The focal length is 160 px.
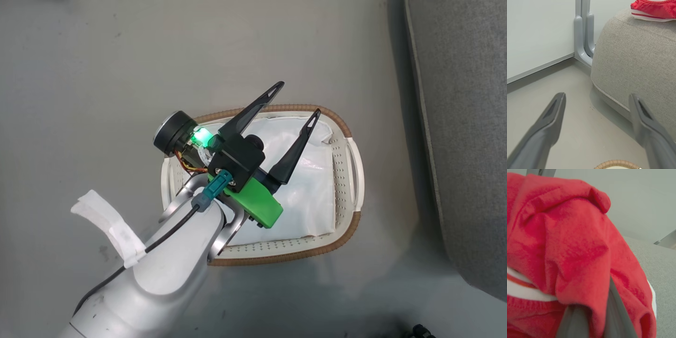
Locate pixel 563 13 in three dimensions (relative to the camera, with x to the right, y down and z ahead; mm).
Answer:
(-103, -262, 591)

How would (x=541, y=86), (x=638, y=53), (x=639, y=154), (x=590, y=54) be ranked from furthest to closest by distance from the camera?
(x=590, y=54) → (x=541, y=86) → (x=639, y=154) → (x=638, y=53)

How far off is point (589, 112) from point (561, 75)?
0.773 feet

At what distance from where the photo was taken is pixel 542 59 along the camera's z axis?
2.058 ft

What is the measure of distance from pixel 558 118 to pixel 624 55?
323 mm

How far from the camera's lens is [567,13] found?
23.68 inches

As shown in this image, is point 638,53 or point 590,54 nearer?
point 638,53

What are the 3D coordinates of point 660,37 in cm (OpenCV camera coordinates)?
(14.7, -10.1, 33.4)

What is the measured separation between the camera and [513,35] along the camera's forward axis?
1.642 feet

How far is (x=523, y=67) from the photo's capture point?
23.00 inches

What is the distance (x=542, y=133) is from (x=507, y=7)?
498 mm

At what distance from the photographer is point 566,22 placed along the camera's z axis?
62.0 cm

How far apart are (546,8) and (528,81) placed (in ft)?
0.979

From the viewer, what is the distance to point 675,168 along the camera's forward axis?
0.059 metres

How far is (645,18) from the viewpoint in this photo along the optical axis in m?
0.360

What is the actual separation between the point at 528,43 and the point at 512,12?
114mm

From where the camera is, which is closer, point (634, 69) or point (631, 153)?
point (634, 69)

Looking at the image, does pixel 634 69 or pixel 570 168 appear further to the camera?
pixel 570 168

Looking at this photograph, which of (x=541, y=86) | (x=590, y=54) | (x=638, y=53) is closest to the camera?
(x=638, y=53)

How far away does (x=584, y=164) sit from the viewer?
43.0cm

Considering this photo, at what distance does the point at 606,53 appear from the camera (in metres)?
0.423

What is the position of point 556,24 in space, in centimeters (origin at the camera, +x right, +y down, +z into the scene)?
(-12.9, -22.3, 58.9)

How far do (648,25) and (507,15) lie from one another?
15.40 inches
